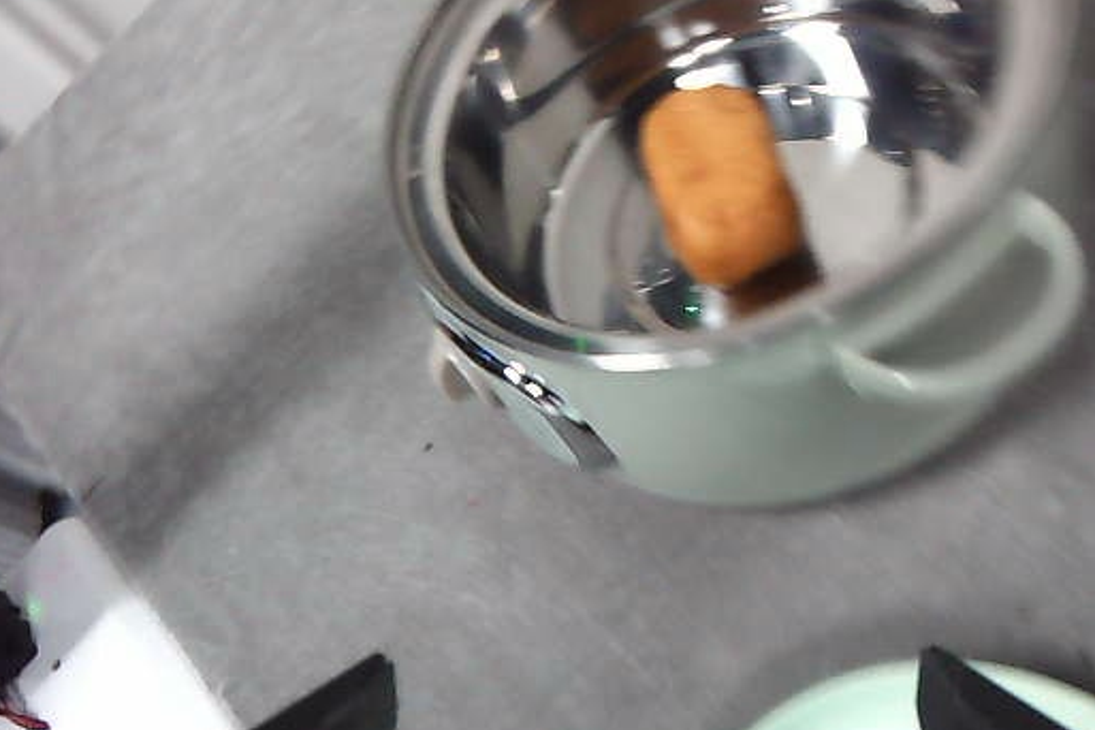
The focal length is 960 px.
**If this photo were rotated a quarter turn anticlockwise, which part would the orange-brown potato located at column 720, row 178 end up in, top or bottom?**
Top

**A scan reads the image's pixels row by row starting from the top. Which does it reach first, the steamer located at column 765, row 370 or the orange-brown potato located at column 720, row 178?**
The orange-brown potato

**Which way should the wrist camera pan, right or left, to bring the orange-brown potato located at column 720, row 178 to the middle of the image?**
Right

